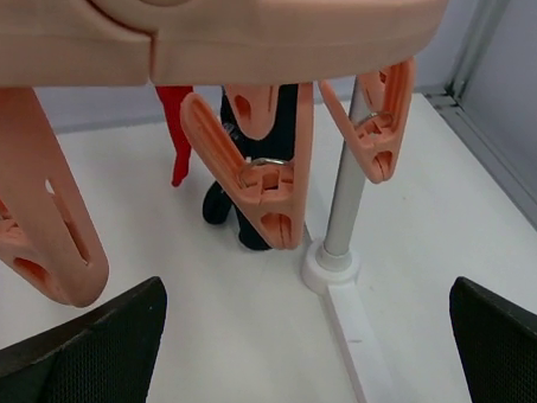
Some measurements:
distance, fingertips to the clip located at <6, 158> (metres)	0.088
